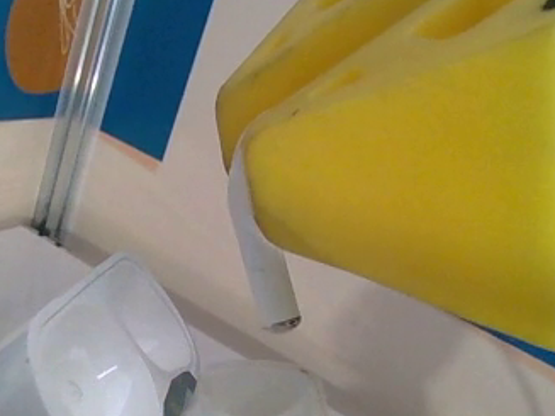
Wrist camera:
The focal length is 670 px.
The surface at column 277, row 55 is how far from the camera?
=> Roughly 3.8 in from the viewpoint.
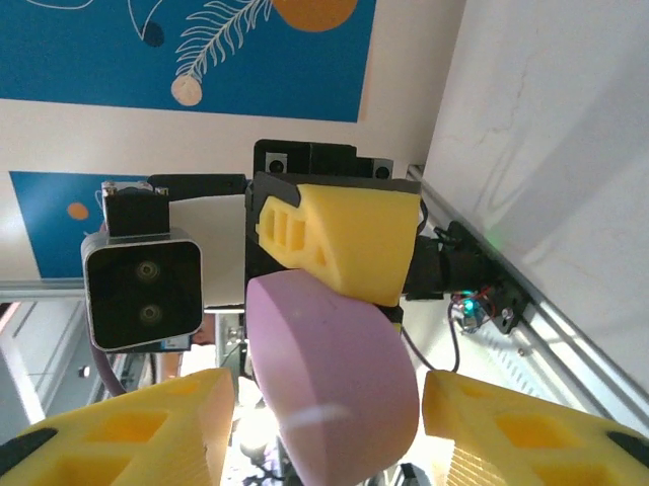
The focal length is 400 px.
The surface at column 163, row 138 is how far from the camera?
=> Roughly 27.7 in from the viewpoint.
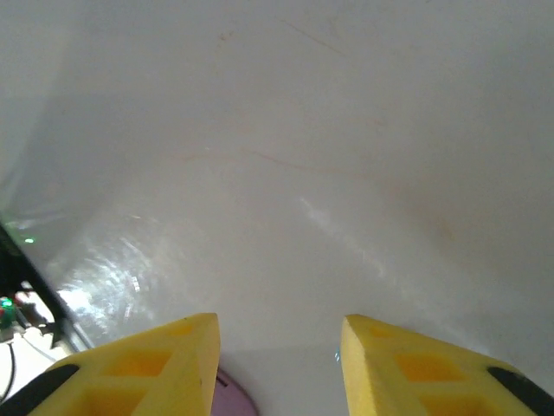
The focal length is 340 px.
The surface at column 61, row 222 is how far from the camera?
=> Roughly 10.3 in from the viewpoint.
